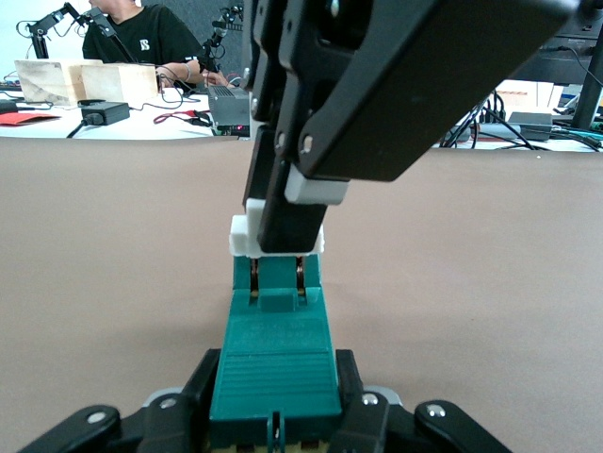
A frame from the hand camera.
Between the spot at pixel x=140, y=286 and the spot at pixel x=24, y=197, which is at greater depth?
A) the spot at pixel x=140, y=286 B) the spot at pixel x=24, y=197
-> B) the spot at pixel x=24, y=197
distance from the spot at pixel x=438, y=232 to the spot at pixel x=143, y=48?
A) 139 in B) 73 in
-> B) 73 in
What depth would a depth sensor at the camera report for the spot at pixel x=143, y=48?
A) 17 in B) 67 in C) 34 in D) 9 in
-> B) 67 in
Any idea how far the spot at pixel x=140, y=286 is from the spot at pixel x=501, y=146?
A) 37 in B) 26 in
-> B) 26 in
Depth-wise, which is further back, the spot at pixel x=501, y=146 or the spot at pixel x=3, y=309?
A) the spot at pixel x=501, y=146 B) the spot at pixel x=3, y=309
-> A) the spot at pixel x=501, y=146
distance from camera to the spot at pixel x=535, y=205?
A) 15 in B) 9 in
-> A) 15 in
